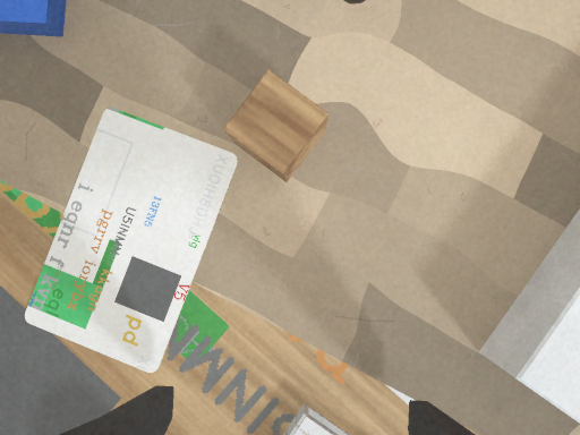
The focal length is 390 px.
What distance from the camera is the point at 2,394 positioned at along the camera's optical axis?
14.6 cm

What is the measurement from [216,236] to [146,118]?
5.1 centimetres

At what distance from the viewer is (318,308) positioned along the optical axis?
0.465 feet

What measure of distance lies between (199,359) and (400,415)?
0.075m

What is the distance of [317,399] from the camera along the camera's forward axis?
0.463 feet

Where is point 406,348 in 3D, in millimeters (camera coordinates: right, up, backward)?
(42, -47, -140)

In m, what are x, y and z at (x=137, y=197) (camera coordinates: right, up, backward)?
(-0.056, 0.007, -0.145)

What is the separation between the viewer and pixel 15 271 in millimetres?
147

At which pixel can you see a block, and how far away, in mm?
(276,125), 120 mm

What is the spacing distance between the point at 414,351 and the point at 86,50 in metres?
0.165

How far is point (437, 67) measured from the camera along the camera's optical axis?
0.466ft

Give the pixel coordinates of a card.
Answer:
[130, 239]

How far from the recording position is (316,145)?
0.470 feet

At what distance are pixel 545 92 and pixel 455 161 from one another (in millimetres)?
40

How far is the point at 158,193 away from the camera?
14.4 cm

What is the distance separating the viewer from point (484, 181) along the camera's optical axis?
14.0 cm
